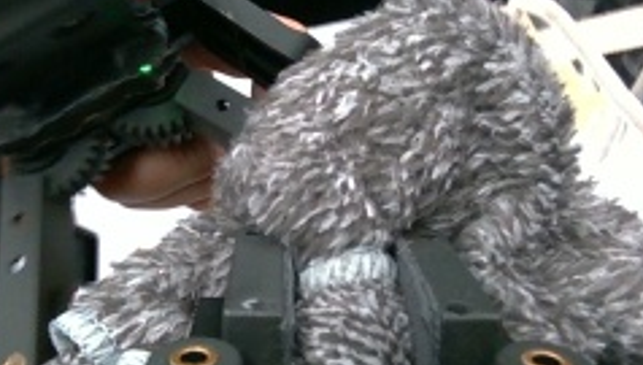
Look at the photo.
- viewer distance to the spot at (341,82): 9.7 centimeters.
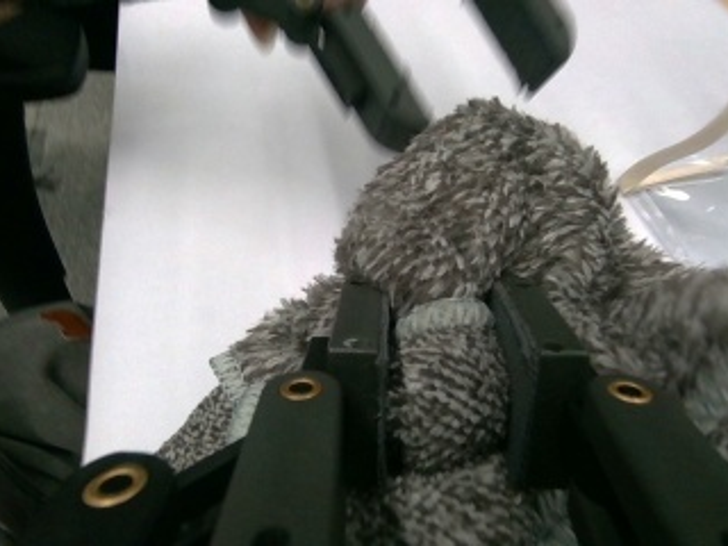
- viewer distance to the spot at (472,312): 9.1 centimeters.
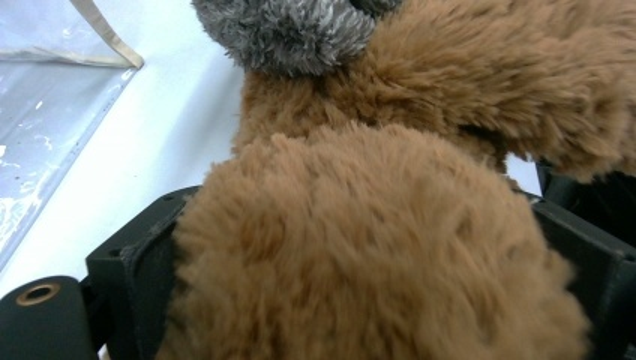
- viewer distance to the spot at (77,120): 23.7 centimeters.
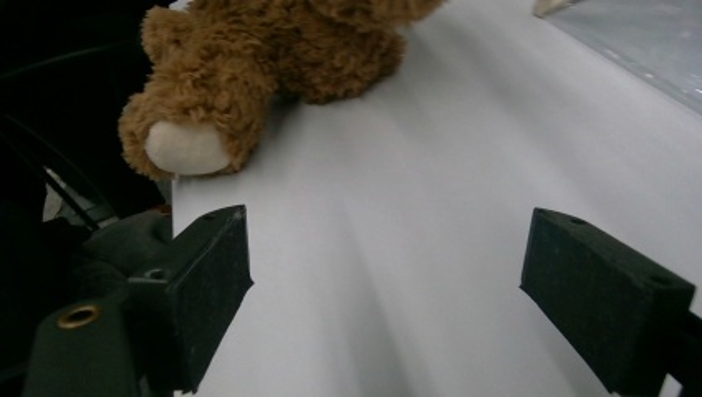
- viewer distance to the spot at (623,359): 6.8 centimeters.
